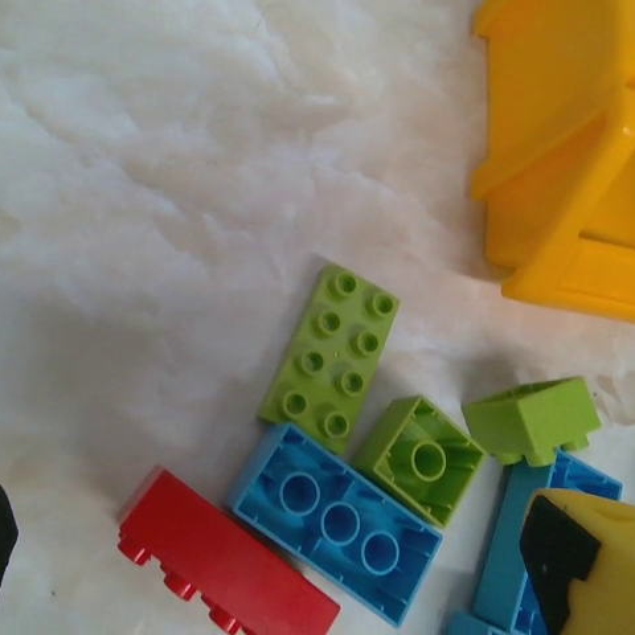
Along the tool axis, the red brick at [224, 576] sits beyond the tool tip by 26 mm.
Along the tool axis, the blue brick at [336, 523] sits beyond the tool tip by 51 mm.
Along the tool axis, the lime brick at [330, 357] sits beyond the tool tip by 92 mm.
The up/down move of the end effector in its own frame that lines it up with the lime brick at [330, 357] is 21 mm down.
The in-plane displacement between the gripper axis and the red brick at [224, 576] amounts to 11 mm left and 51 mm down.
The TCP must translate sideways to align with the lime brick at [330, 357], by 23 mm right.
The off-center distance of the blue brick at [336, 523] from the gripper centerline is 23 mm right.
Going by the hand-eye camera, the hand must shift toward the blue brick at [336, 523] down.
